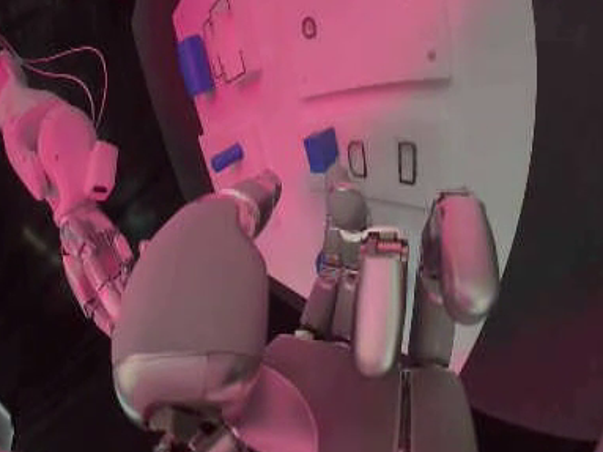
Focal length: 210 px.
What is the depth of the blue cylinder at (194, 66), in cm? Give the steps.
Real size ≈ 6.2 cm
Edge pixels: (188, 37), (201, 94)
Size in the image = √((201 − 188)² + (94 − 37)²) = 58 px
Distance from the camera = focal length × real size ÷ size in the image = 210 × 6.2 ÷ 58 = 22.4 cm
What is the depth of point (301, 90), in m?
0.163
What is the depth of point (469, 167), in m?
0.098
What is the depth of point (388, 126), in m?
0.127
